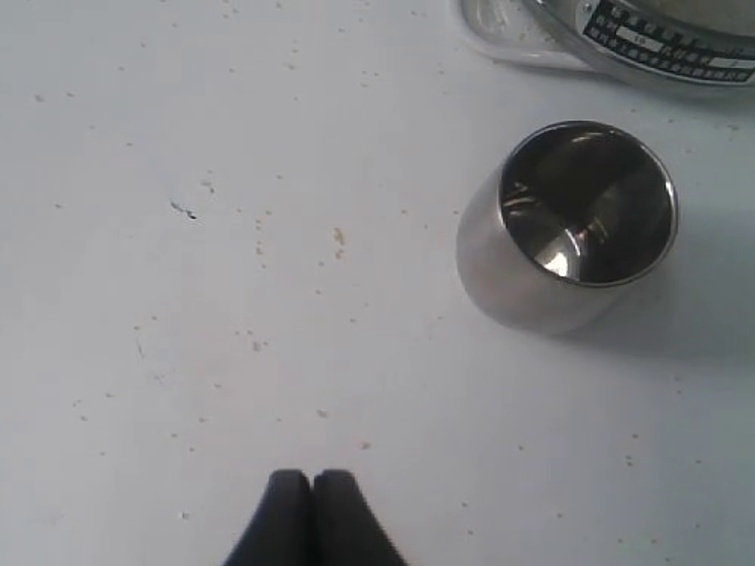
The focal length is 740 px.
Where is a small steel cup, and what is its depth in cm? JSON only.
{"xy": [571, 221], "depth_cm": 33.2}
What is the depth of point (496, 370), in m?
0.330
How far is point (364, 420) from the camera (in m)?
0.322
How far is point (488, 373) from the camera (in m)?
0.330
